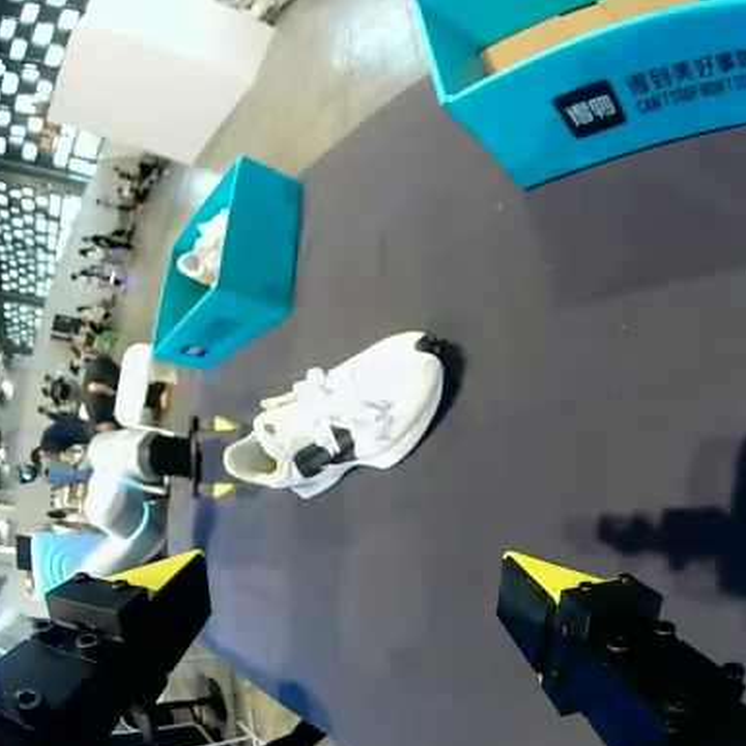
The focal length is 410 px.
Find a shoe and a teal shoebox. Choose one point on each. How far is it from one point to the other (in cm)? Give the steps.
Shoe: at (364, 410), depth ≈ 37.1 cm
Teal shoebox: at (205, 323), depth ≈ 66.1 cm
Offset across the image ≈ 30.8 cm
Depth offset = 66.1 - 37.1 = 29.0 cm
Straight-line distance = √(offset across the image² + depth offset²) = √(30.8² + 29.0²) = 42.3 cm
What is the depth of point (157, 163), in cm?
607.7
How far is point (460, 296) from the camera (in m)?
0.400
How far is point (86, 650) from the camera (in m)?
0.056
